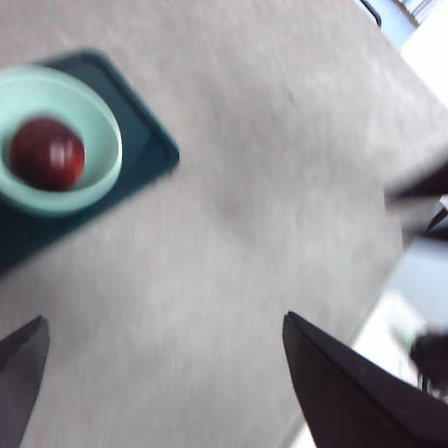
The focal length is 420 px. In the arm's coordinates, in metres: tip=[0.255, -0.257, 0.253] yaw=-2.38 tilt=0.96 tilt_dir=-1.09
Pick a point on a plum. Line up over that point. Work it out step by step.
Plum: at (47, 154)
Going straight down, the gripper lands at: (52, 423)
Error right in the image ≈ -0.040 m
Error up in the image ≈ 0.184 m
Image right, in the arm's axes = (cos(yaw), sin(yaw)) = (cos(-2.38), sin(-2.38)) = (-0.724, -0.690)
Image up, in the arm's axes = (-sin(yaw), cos(yaw)) = (0.690, -0.724)
Move = error right · image right + error up · image up = -0.040 · (-0.724, -0.690) + 0.184 · (0.690, -0.724) = (0.156, -0.106) m
Target = tip + move = (0.255, -0.257) + (0.156, -0.106) = (0.411, -0.363) m
Distance to move = √(0.156² + (-0.106)²) = 0.189 m
Lined up before the move (within 0.02 m)? 0.189 ≥ 0.02, so no
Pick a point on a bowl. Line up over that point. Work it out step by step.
Bowl: at (99, 126)
Going straight down, the gripper lands at: (52, 423)
Error right in the image ≈ 0.000 m
Error up in the image ≈ 0.239 m
Image right, in the arm's axes = (cos(yaw), sin(yaw)) = (cos(-2.38), sin(-2.38)) = (-0.724, -0.690)
Image up, in the arm's axes = (-sin(yaw), cos(yaw)) = (0.690, -0.724)
Move = error right · image right + error up · image up = 0.000 · (-0.724, -0.690) + 0.239 · (0.690, -0.724) = (0.165, -0.173) m
Target = tip + move = (0.255, -0.257) + (0.165, -0.173) = (0.420, -0.430) m
Distance to move = √(0.165² + (-0.173)²) = 0.239 m
Lined up before the move (within 0.02 m)? 0.239 ≥ 0.02, so no
